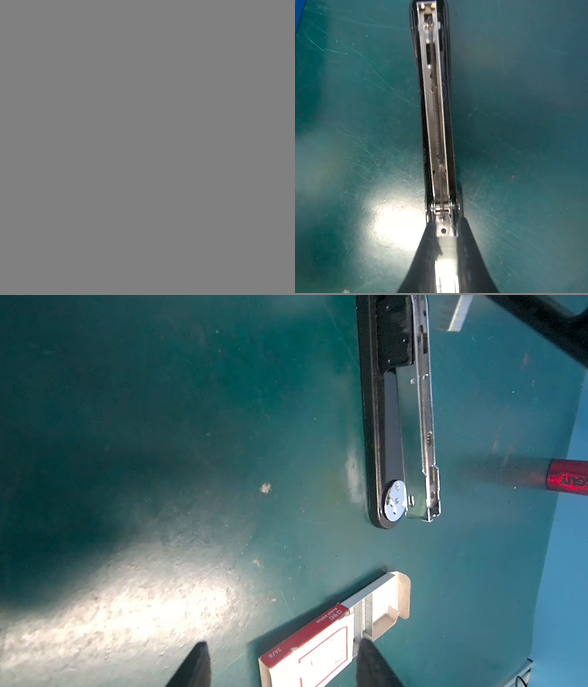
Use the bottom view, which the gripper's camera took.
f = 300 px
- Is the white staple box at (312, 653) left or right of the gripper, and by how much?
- Right by 0.019 m.
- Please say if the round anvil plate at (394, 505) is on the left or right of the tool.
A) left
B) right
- B)
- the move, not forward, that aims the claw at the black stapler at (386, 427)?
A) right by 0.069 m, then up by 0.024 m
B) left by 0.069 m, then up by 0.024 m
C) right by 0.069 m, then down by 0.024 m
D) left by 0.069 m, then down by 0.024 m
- A)
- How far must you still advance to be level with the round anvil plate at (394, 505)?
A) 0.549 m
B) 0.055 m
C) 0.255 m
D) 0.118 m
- D)
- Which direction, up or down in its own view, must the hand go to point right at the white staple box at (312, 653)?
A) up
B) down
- B)
